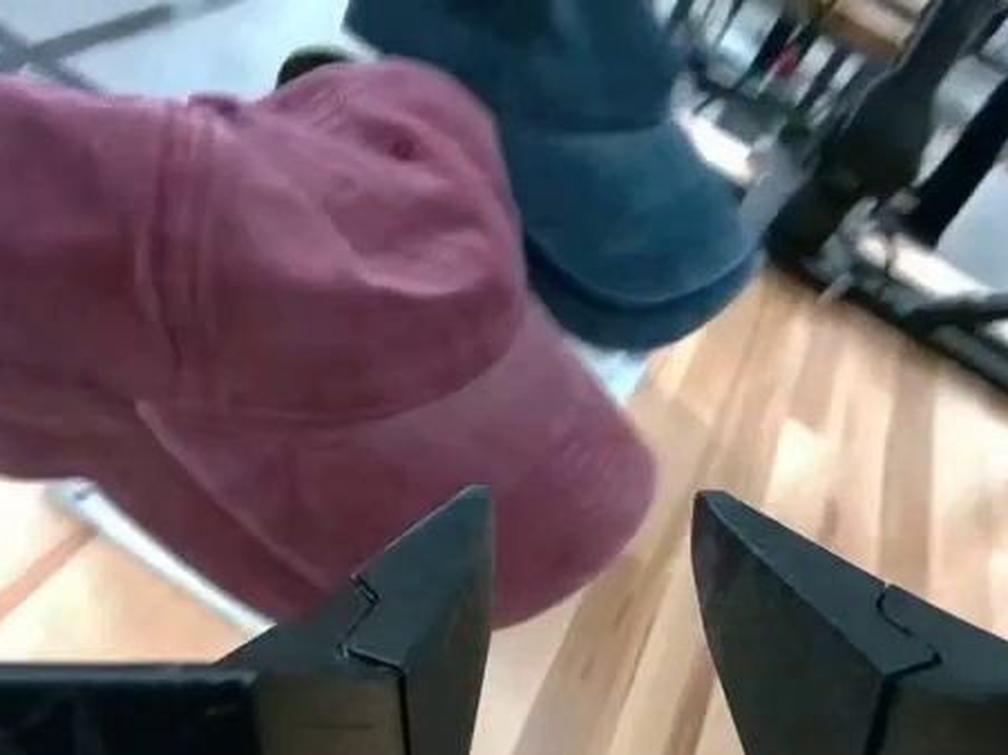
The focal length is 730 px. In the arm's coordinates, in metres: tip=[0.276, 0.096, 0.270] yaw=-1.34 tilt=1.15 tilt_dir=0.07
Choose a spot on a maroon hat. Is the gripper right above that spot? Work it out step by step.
Maroon hat: at (211, 316)
Spot straight below the gripper: below the image
Error right in the image ≈ -0.083 m
Error up in the image ≈ 0.090 m
Image right, in the arm's axes = (cos(yaw), sin(yaw)) = (cos(-1.34), sin(-1.34)) = (0.229, -0.973)
Image up, in the arm's axes = (-sin(yaw), cos(yaw)) = (0.973, 0.229)
Move = error right × image right + error up × image up = -0.083 × (0.229, -0.973) + 0.090 × (0.973, 0.229) = (0.069, 0.101) m
New position = tip + move = (0.276, 0.096) + (0.069, 0.101) = (0.345, 0.197) m
Length of the move = √(0.069² + 0.101²) = 0.122 m
Lined up (within 0.02 m)? 0.122 ≥ 0.02, so no
